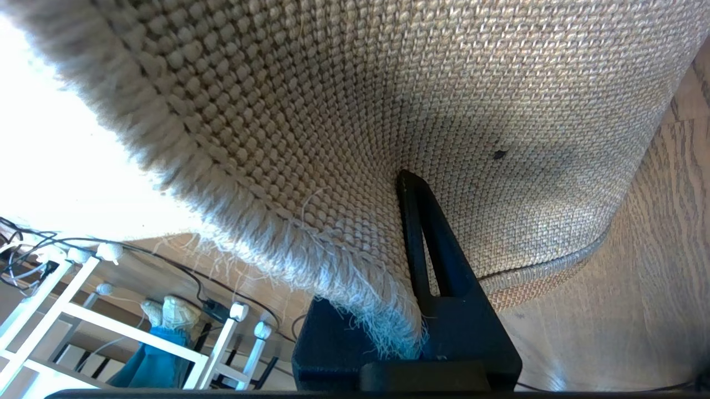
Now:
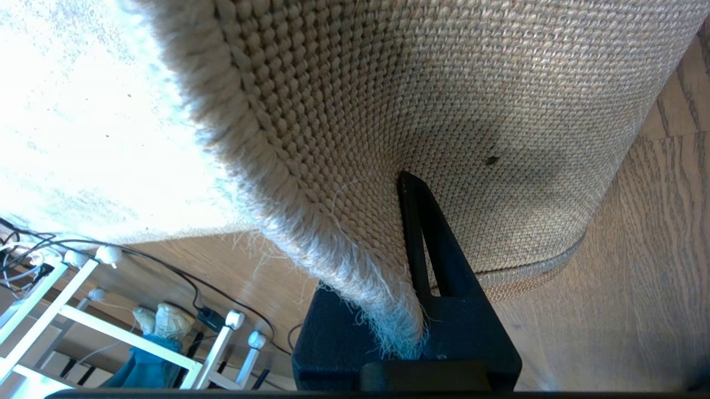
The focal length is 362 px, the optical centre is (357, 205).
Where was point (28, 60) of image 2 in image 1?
out of view
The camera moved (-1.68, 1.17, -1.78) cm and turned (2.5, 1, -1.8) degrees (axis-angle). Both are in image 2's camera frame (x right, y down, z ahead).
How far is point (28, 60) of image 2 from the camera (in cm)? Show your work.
Match in image 1: out of view, so can't triangulate
Depth ≈ 40.3 cm
